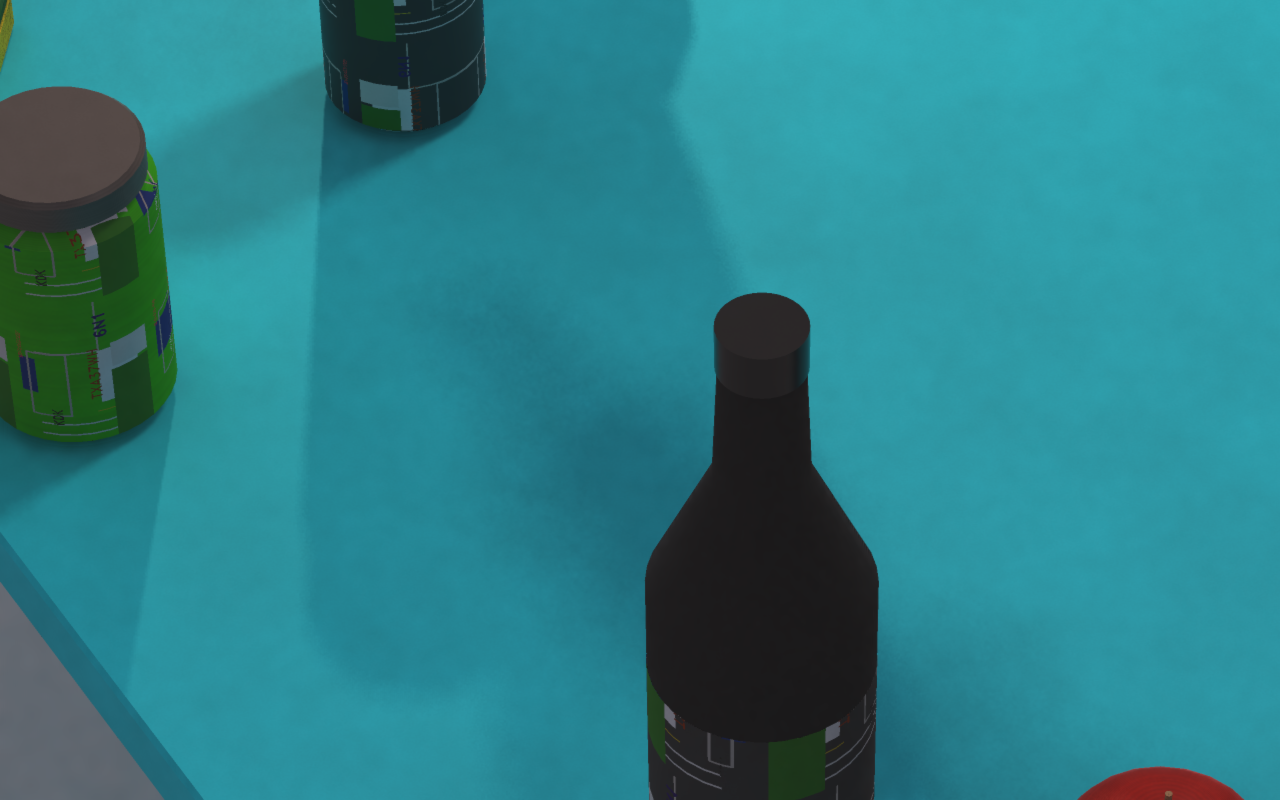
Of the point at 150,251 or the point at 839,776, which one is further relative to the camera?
the point at 150,251

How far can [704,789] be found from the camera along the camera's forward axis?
70.86 inches

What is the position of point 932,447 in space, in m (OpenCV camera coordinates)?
(0.111, 0.018, 2.082)

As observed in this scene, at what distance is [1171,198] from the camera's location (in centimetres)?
217.9

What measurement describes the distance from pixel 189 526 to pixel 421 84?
23.3 centimetres

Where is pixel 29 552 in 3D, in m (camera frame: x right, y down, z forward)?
(-0.229, 0.057, 2.050)

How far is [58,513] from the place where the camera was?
206.4 centimetres

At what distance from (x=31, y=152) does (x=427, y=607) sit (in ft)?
0.73

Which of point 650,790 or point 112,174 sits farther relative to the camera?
point 112,174

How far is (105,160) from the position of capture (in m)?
2.02

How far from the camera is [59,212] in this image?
2.00m

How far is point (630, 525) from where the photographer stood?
2055 millimetres

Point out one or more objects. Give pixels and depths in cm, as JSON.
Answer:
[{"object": "jar", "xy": [80, 268], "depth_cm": 202.0}]

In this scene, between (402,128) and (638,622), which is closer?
(638,622)

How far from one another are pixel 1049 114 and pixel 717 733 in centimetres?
51.2

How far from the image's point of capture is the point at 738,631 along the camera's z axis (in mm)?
1747

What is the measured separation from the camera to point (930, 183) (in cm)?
218.7

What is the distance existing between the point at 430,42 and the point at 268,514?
225mm
